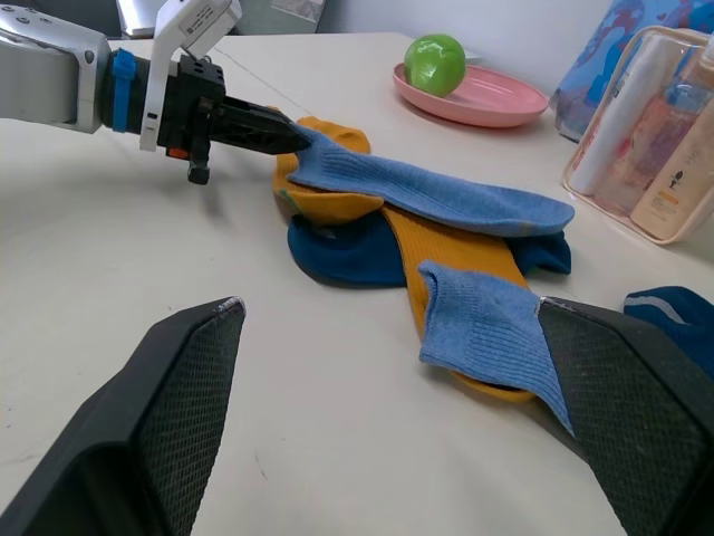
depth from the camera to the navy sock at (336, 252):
0.27m
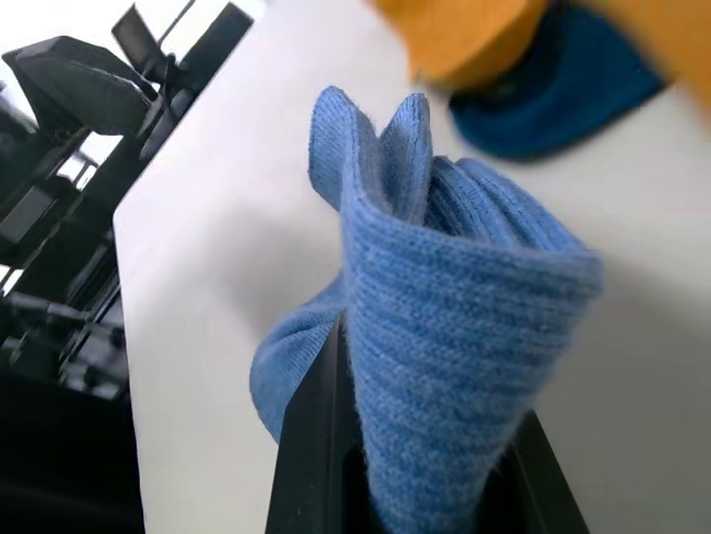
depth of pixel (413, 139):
0.08m
